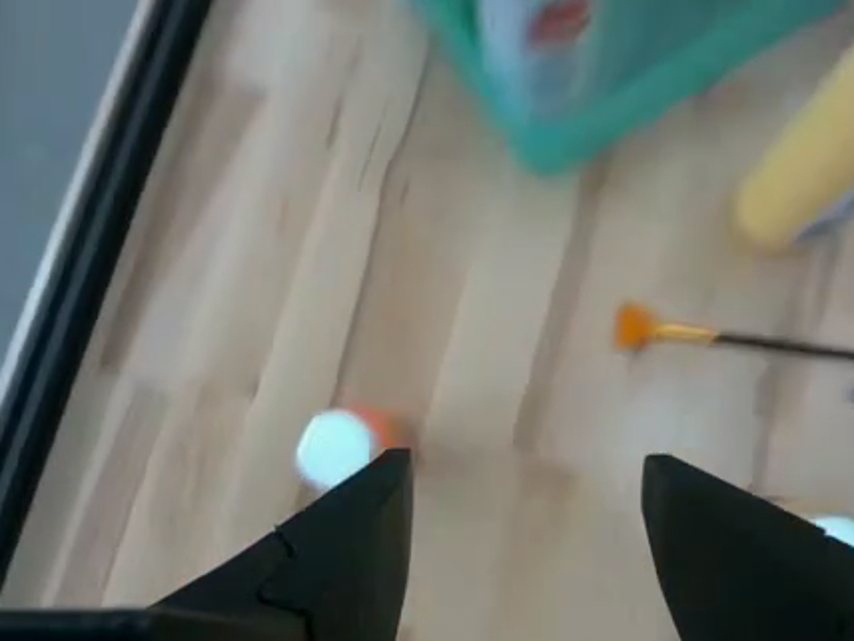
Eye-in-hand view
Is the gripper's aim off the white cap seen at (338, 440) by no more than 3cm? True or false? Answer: false
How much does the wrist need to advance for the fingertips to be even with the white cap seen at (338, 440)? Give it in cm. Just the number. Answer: 10.8
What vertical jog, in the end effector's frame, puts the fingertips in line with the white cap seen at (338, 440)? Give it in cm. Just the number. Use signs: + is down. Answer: 4.6
